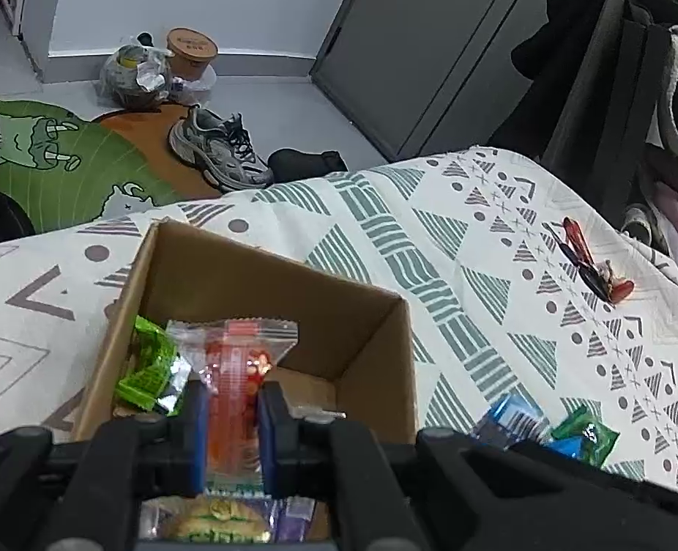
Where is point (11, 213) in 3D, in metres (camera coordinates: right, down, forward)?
(-0.565, -0.108, 0.822)

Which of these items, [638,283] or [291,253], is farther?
[638,283]

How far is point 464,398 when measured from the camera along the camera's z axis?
1.436ft

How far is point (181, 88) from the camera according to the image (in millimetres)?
1266

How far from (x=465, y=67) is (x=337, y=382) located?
1266 millimetres

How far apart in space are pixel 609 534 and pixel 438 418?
13.98 inches

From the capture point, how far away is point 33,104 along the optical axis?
107.6 cm

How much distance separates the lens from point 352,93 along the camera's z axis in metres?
1.702

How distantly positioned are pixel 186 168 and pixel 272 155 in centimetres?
24.3

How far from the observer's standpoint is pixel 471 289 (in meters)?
0.536

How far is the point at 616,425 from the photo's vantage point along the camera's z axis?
1.659 feet

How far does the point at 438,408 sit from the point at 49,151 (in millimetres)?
972

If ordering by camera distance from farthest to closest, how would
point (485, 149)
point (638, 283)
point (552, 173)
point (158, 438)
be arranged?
point (552, 173) > point (485, 149) > point (638, 283) > point (158, 438)

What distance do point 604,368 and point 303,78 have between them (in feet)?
4.870

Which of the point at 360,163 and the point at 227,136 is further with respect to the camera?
the point at 360,163

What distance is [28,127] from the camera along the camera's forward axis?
102.4cm

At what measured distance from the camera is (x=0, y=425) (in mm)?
247

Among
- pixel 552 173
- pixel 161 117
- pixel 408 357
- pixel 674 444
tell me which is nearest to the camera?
pixel 408 357

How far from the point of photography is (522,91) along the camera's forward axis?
1.306 metres

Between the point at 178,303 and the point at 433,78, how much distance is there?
1349 millimetres

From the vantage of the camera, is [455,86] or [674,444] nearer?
[674,444]

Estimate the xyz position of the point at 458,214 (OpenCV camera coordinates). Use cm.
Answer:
(13.9, -6.9, 61.7)

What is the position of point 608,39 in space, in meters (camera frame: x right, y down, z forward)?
(0.469, -0.379, 0.773)
